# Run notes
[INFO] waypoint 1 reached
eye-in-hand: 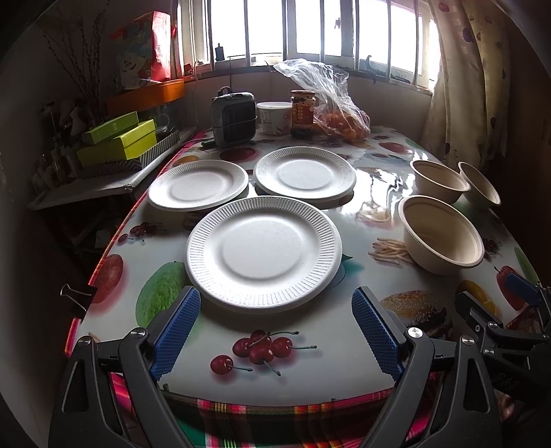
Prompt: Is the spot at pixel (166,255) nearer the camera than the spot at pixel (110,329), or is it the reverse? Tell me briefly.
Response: Should be the spot at pixel (110,329).

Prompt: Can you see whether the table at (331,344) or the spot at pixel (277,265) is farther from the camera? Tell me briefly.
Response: the spot at pixel (277,265)

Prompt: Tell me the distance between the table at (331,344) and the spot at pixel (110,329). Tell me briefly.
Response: approx 0.224 m

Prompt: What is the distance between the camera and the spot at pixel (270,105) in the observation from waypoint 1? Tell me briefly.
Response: Approximately 0.507 m.

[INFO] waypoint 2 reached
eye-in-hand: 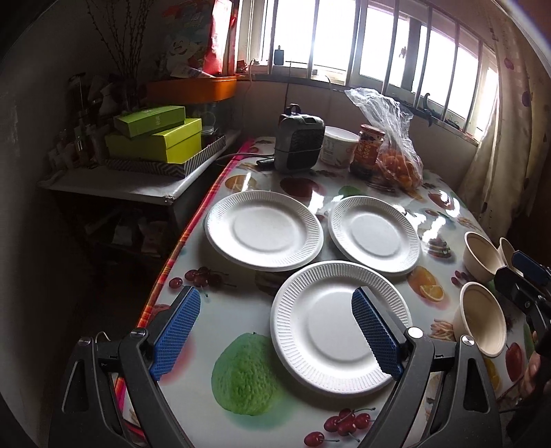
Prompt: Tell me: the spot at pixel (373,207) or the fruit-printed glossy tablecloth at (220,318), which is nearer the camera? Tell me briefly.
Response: The fruit-printed glossy tablecloth at (220,318) is nearer the lens.

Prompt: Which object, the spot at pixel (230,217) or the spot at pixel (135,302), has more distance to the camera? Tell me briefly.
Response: The spot at pixel (135,302), by depth.

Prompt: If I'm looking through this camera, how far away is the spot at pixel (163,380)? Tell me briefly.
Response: Around 0.153 m.

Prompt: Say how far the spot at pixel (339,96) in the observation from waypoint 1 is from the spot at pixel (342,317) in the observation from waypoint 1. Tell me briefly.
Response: It's about 0.611 m.

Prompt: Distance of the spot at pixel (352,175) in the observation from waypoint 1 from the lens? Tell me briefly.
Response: About 0.337 m from the camera.

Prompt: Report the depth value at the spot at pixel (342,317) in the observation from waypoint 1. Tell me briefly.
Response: 0.174 m from the camera.

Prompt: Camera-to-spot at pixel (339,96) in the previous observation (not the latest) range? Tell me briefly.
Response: I'd say 0.523 m.

